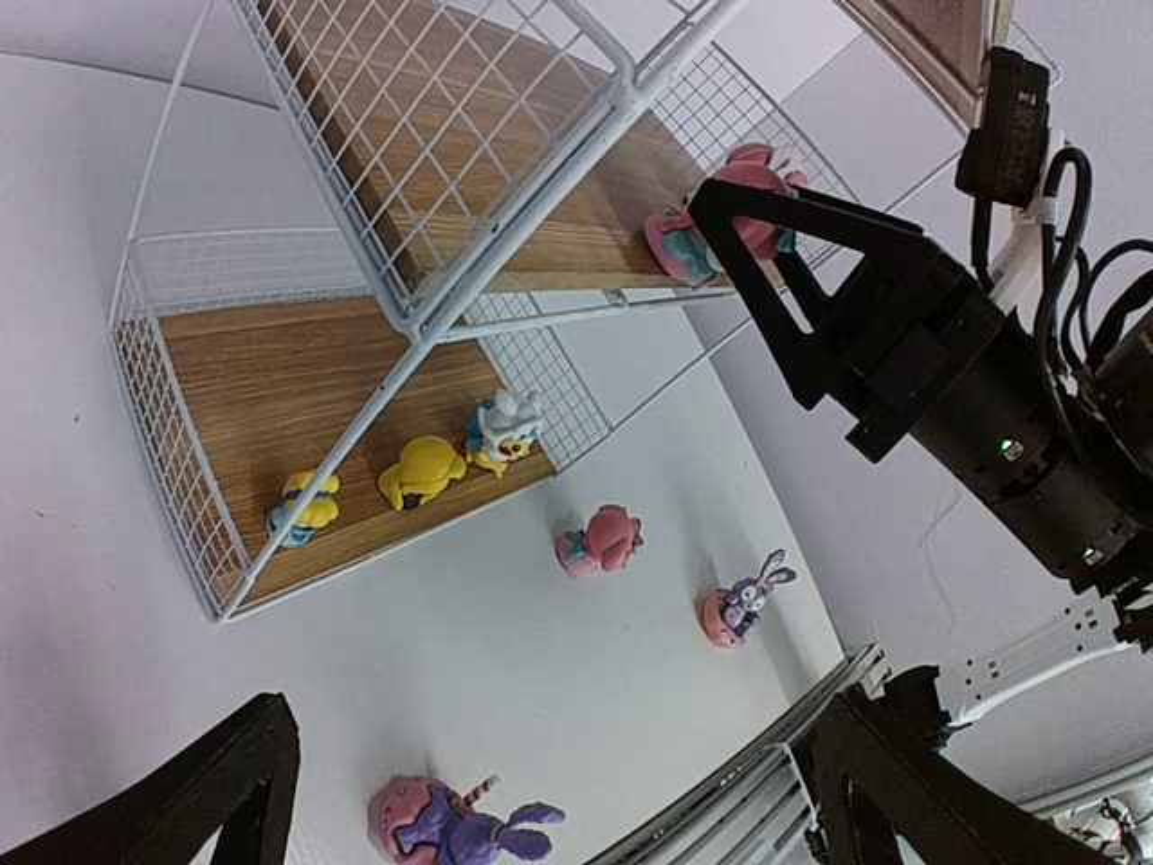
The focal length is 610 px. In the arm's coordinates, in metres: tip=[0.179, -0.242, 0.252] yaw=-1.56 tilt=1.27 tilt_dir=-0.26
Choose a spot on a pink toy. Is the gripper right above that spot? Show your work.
Pink toy: pixel (681, 253)
Spot straight below the gripper: (223, 784)
Error right in the image: about 0.049 m
Error up in the image: about 0.175 m
Image right, in the arm's axes = (cos(yaw), sin(yaw)) = (cos(-1.56), sin(-1.56)) = (0.011, -1.000)
Image up, in the arm's axes = (-sin(yaw), cos(yaw)) = (1.000, 0.011)
Move = error right * image right + error up * image up = 0.049 * (0.011, -1.000) + 0.175 * (1.000, 0.011) = (0.176, -0.047) m
New position = tip + move = (0.179, -0.242) + (0.176, -0.047) = (0.355, -0.289) m
Distance to move = sqrt(0.176^2 + (-0.047)^2) = 0.182 m
Lined up (within 0.02 m)? 0.182 >= 0.02, so no
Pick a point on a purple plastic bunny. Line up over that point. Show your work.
Purple plastic bunny: pixel (465, 838)
Spot straight below the gripper: (223, 784)
Error right in the image: about 0.114 m
Error up in the image: about -0.008 m
Image right, in the arm's axes = (cos(yaw), sin(yaw)) = (cos(-1.56), sin(-1.56)) = (0.011, -1.000)
Image up, in the arm's axes = (-sin(yaw), cos(yaw)) = (1.000, 0.011)
Move = error right * image right + error up * image up = 0.114 * (0.011, -1.000) + (-0.008) * (1.000, 0.011) = (-0.007, -0.114) m
New position = tip + move = (0.179, -0.242) + (-0.007, -0.114) = (0.172, -0.356) m
Distance to move = sqrt((-0.007)^2 + (-0.114)^2) = 0.114 m
Lined up before moving (within 0.02 m)? 0.114 >= 0.02, so no
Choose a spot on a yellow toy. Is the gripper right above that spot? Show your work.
Yellow toy: pixel (429, 464)
Spot straight below the gripper: (223, 784)
Error right in the image: about 0.059 m
Error up in the image: about 0.195 m
Image right, in the arm's axes = (cos(yaw), sin(yaw)) = (cos(-1.56), sin(-1.56)) = (0.011, -1.000)
Image up, in the arm's axes = (-sin(yaw), cos(yaw)) = (1.000, 0.011)
Move = error right * image right + error up * image up = 0.059 * (0.011, -1.000) + 0.195 * (1.000, 0.011) = (0.196, -0.057) m
New position = tip + move = (0.179, -0.242) + (0.196, -0.057) = (0.375, -0.299) m
Distance to move = sqrt(0.196^2 + (-0.057)^2) = 0.204 m
Lined up (within 0.02 m)? 0.204 >= 0.02, so no
